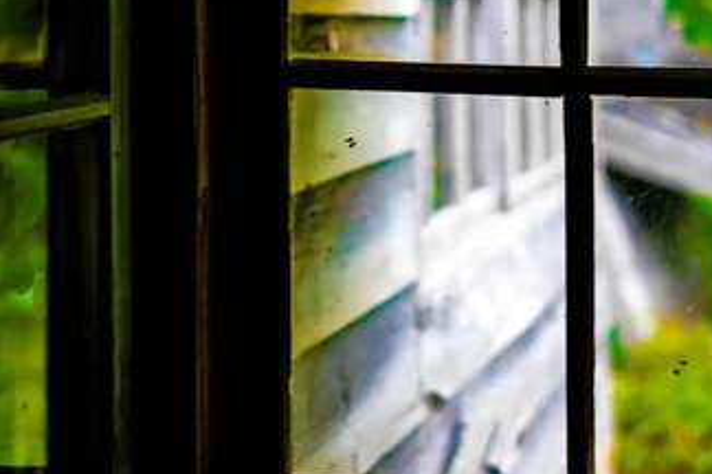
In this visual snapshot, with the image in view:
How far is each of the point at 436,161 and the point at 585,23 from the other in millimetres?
1474

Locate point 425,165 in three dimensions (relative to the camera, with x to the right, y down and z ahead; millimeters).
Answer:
(118, -122, 2422)

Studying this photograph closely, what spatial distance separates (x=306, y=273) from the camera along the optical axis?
161 cm

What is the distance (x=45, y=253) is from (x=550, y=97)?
529mm

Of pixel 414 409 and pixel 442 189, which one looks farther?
pixel 442 189

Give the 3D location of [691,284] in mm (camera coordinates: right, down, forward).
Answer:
(448, 63, 1915)

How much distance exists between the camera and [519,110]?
355cm

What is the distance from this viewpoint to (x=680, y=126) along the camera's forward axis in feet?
12.2

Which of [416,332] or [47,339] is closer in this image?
[47,339]

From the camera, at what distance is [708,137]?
357 centimetres

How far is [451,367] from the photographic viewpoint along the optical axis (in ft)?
8.41

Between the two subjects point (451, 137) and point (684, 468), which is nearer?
point (684, 468)

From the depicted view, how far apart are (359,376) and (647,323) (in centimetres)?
82

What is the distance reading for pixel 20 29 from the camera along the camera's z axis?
59.3 inches

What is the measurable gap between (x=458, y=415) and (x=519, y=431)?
200 millimetres

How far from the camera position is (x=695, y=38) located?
298 cm

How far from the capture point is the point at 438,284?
2.49m

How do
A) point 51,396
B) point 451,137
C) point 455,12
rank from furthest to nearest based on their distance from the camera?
point 451,137
point 455,12
point 51,396

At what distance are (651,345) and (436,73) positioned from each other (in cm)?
113

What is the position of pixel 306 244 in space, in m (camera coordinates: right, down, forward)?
(-0.06, 0.01, 1.62)

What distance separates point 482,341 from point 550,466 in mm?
960

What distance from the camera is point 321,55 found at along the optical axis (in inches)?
60.4

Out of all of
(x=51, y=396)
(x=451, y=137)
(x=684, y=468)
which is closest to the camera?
(x=51, y=396)
